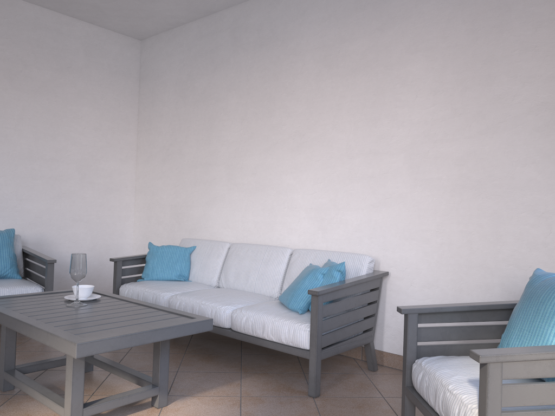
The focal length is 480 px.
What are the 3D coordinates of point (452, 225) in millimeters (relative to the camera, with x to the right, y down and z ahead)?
(1093, 110, 3005)

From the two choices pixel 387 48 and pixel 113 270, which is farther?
pixel 113 270

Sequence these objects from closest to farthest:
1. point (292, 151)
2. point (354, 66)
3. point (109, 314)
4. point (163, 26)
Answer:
point (109, 314), point (354, 66), point (292, 151), point (163, 26)

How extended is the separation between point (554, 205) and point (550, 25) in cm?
100

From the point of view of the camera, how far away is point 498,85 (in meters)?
2.86

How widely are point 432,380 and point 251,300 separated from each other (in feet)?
5.43

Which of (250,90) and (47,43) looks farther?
(47,43)

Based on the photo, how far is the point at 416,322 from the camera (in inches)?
86.7

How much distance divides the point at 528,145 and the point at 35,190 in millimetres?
4126

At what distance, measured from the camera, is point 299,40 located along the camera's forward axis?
3862 mm

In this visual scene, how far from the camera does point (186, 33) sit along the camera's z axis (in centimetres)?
483

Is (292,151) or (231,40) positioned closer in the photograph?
(292,151)

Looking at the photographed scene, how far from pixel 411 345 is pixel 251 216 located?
219cm

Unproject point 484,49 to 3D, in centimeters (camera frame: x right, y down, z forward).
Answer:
(125, -96, 291)

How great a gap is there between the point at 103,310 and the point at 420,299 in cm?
194

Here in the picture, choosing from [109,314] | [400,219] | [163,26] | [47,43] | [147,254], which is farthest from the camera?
[163,26]

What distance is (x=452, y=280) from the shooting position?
2.99 metres

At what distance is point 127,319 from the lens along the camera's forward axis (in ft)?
7.71

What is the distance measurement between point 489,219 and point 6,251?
11.9ft

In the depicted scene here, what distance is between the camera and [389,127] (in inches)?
130

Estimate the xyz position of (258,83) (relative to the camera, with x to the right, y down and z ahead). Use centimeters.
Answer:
(-16, -108, 414)

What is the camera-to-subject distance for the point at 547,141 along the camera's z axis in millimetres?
2673

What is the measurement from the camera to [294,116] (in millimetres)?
3875
